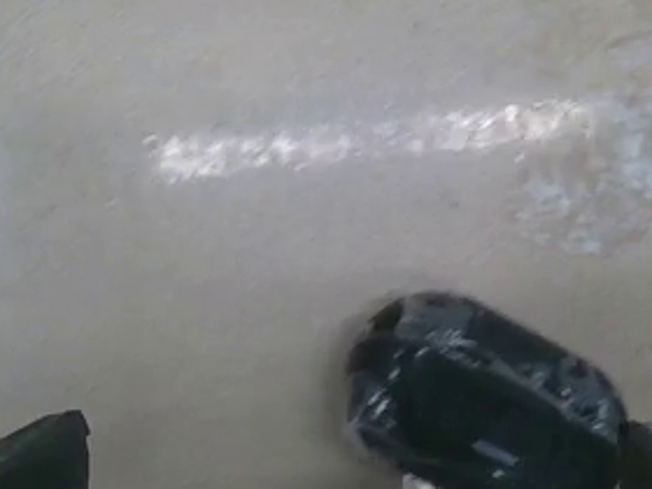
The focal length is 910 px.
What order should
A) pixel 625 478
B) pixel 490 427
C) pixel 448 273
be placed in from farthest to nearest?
pixel 448 273 > pixel 490 427 > pixel 625 478

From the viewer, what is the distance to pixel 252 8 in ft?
0.664

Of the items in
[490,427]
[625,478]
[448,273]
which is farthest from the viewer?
[448,273]

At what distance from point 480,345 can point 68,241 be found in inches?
3.47

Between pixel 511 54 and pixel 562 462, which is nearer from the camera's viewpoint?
pixel 562 462

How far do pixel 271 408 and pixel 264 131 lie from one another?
61 millimetres

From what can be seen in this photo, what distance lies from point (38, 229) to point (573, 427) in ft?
0.389

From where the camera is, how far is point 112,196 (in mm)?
195

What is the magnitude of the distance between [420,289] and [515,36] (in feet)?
0.211

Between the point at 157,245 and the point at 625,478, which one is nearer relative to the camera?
the point at 625,478

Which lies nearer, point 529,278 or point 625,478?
point 625,478

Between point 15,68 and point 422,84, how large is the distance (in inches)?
3.43

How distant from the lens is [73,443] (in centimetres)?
14.0

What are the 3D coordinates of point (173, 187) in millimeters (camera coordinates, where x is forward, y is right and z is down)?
(198, -32, -12)

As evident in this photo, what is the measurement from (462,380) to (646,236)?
0.069 m

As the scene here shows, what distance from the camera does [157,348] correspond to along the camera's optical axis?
0.195m

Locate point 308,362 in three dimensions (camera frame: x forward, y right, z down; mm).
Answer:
(201, -4, 26)

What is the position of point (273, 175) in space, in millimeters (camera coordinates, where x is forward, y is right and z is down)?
(202, -11, -15)

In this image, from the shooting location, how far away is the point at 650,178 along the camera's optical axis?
218mm

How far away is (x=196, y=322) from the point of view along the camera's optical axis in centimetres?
19.7

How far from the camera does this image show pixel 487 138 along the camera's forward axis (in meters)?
0.211

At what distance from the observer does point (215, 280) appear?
0.651ft

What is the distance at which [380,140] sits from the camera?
0.206 metres
